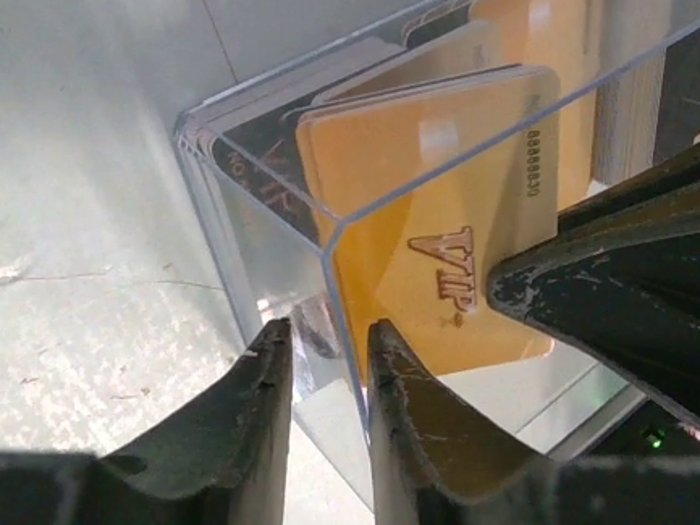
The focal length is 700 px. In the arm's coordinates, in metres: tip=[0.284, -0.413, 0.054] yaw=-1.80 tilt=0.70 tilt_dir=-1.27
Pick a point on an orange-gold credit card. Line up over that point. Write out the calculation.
Orange-gold credit card: pixel (416, 251)
Where the gripper would land: (259, 276)
Offset right in the image ≈ 0.033 m
Offset up in the image ≈ 0.005 m
Image right, in the arm's axes = (cos(yaw), sin(yaw)) = (cos(-1.80), sin(-1.80)) = (-0.227, -0.974)
Image up, in the arm's axes = (-sin(yaw), cos(yaw)) = (0.974, -0.227)
Move = offset right × image right + offset up × image up = 0.033 × (-0.227, -0.974) + 0.005 × (0.974, -0.227) = (-0.003, -0.033) m
Target = tip + move = (0.284, -0.413) + (-0.003, -0.033) = (0.281, -0.446) m
Distance to move = √((-0.003)² + (-0.033)²) = 0.033 m
Lined up to begin with (within 0.02 m)? 0.033 ≥ 0.02, so no
